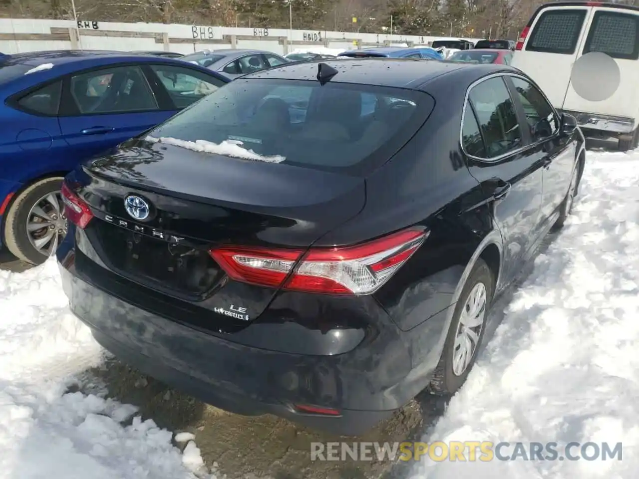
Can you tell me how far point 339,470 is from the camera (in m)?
2.45

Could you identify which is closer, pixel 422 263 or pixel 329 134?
pixel 422 263

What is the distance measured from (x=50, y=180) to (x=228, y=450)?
266 centimetres

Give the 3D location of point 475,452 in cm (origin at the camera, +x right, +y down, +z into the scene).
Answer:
(69, 94, 240)

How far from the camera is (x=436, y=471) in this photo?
2326 millimetres

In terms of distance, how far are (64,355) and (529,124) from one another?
3239mm

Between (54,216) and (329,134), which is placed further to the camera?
(54,216)

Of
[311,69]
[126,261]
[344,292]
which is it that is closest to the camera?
[344,292]

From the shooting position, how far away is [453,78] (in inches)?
113

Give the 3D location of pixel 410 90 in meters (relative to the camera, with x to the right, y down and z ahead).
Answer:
(0.46, -0.75, 2.72)

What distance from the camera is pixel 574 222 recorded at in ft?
17.0

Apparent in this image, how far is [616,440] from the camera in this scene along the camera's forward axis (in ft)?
7.78

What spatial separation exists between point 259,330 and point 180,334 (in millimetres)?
361

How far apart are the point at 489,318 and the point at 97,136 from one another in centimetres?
329

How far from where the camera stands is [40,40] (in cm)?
2239

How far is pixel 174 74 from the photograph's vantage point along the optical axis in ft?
17.1

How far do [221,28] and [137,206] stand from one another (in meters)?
31.4

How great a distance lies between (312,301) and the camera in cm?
190

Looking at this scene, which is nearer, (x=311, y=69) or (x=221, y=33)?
(x=311, y=69)

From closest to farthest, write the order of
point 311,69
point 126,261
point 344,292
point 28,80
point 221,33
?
point 344,292 → point 126,261 → point 311,69 → point 28,80 → point 221,33

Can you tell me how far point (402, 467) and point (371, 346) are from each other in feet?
2.74

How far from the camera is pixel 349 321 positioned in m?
1.92

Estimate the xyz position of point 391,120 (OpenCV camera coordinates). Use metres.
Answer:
(0.34, -0.57, 2.57)
